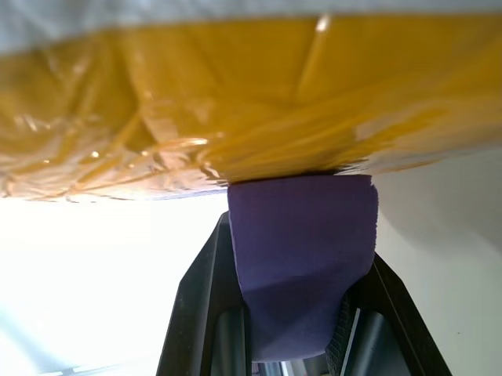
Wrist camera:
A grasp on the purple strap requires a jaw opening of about 2.8 centimetres.
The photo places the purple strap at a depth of 6.1 centimetres.
